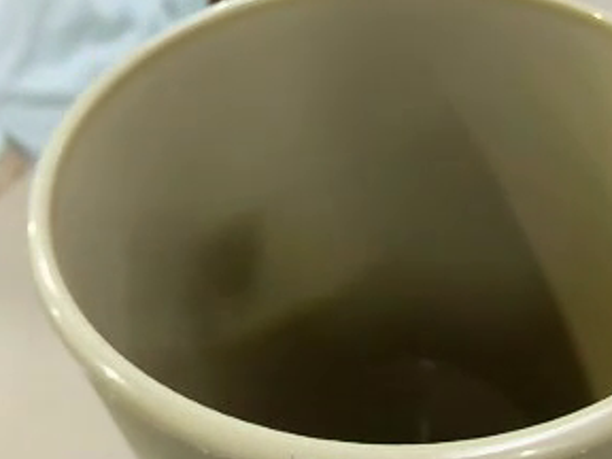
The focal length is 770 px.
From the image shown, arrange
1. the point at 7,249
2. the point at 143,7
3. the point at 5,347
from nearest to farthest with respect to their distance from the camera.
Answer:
1. the point at 5,347
2. the point at 7,249
3. the point at 143,7

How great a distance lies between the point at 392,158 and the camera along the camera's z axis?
0.126 m

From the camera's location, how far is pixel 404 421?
6.17 inches

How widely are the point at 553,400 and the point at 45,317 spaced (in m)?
0.209

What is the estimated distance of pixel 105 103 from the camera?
0.095 metres

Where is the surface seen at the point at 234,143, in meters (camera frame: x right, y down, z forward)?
(-0.011, -0.013, 0.116)

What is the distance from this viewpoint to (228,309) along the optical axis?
12.9 centimetres

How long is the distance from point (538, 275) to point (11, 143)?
1.874 ft

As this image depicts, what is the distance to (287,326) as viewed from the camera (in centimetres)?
14.1

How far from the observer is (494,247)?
13.2 cm

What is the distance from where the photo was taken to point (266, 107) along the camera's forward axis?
11.6 centimetres

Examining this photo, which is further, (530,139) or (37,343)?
(37,343)

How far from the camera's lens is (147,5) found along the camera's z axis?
2.148ft

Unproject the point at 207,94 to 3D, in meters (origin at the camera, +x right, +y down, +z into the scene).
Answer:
(-0.014, -0.019, 0.109)

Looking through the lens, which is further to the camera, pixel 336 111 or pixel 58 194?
pixel 336 111

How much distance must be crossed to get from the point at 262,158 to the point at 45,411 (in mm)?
177

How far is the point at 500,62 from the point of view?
0.112 meters

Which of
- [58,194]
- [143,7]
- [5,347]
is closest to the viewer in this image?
[58,194]

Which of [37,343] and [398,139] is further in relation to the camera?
[37,343]

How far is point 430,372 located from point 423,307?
0.70 inches

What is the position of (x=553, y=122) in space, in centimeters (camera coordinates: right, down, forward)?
(3.7, -1.6, 11.2)

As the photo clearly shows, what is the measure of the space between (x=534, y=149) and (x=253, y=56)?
0.046 meters

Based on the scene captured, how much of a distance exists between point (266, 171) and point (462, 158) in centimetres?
3.2
